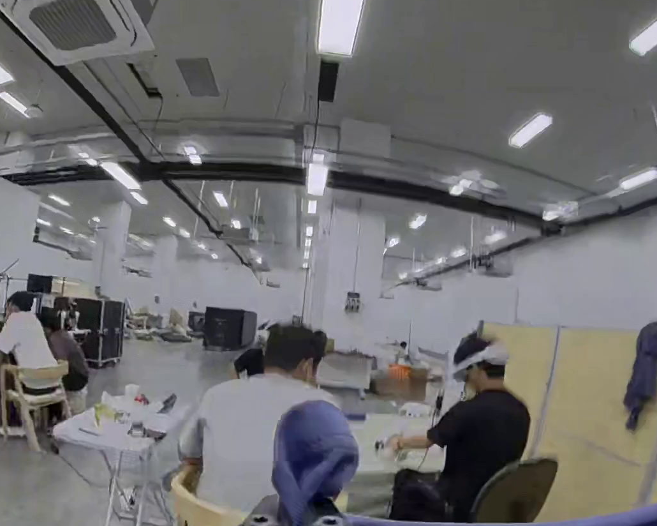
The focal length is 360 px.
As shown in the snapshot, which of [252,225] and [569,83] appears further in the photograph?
[252,225]

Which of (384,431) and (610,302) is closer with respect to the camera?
(384,431)

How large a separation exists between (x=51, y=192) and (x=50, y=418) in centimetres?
584.1

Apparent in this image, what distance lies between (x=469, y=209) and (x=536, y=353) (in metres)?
4.54

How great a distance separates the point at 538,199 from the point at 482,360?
7.18m

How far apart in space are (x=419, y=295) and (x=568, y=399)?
5.21 meters

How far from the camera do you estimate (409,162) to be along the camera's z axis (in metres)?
6.76

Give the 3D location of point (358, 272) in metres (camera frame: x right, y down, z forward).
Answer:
(0.534, 0.158, 6.534)

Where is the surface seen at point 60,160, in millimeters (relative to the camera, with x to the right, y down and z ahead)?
(-5174, -2328, 5804)

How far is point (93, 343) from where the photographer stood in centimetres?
519.1

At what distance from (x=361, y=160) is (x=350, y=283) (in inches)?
89.32

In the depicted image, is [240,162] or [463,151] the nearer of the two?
[240,162]

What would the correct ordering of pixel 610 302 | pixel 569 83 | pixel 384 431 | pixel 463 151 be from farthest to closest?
pixel 463 151 > pixel 610 302 > pixel 569 83 > pixel 384 431

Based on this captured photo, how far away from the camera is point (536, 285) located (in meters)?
7.87

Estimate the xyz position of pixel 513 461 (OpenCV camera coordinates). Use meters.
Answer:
(0.775, 0.760, 1.194)

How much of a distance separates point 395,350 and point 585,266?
14.484 feet

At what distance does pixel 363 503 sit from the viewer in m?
1.55

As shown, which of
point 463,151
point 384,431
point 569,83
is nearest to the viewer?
point 384,431

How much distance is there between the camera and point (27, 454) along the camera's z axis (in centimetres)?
182.8

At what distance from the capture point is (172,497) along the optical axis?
31.96 inches

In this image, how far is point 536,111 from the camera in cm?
534.6

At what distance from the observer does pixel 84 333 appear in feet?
16.63

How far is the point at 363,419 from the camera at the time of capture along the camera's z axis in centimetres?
263.7
